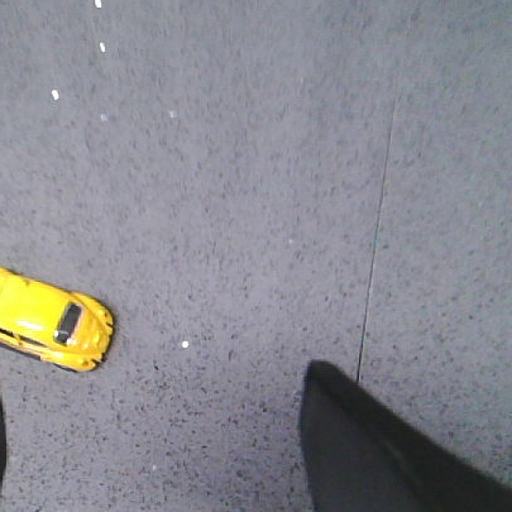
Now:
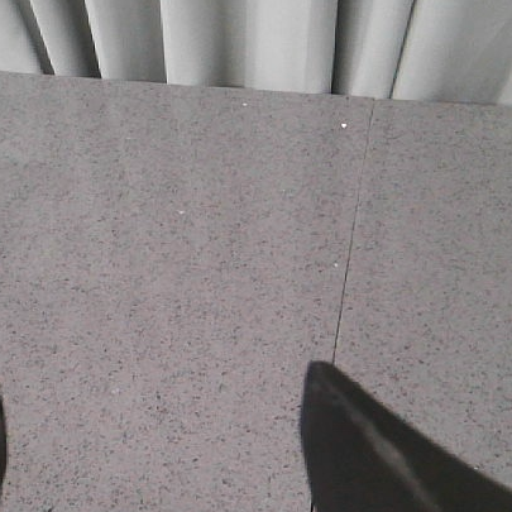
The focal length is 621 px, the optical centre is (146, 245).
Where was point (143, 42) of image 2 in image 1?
out of view
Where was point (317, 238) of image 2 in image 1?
[345, 149]
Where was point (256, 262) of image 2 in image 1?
[268, 184]
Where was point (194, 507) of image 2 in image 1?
[204, 506]
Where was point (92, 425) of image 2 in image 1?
[80, 405]
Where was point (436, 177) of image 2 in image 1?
[496, 58]
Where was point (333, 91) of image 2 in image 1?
out of view
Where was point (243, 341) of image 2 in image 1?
[255, 294]
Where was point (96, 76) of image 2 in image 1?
out of view
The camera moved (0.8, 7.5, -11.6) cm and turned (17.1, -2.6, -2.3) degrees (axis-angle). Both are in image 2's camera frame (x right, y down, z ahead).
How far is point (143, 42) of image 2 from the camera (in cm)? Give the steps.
In image 1: out of view, so can't triangulate
Depth ~ 73.1 cm
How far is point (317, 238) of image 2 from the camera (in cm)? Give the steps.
In image 1: (345, 149)
Lens distortion: small
Without the rotation = (345, 149) rotated by (-17.1, 2.6, 2.3) degrees = (377, 345)
Disparity in y = 345 - 238 = 107 px
Pixels from centre = 345 - 245 = 100 px
Depth = (focal length * move down - pixels from centre * move ahead) / disparity = (621 * 7.5 - 100 * (-11.6)) / 107 = (4657.5 - (-1160)) / 107 = 5817.5 / 107 = 54.4 cm
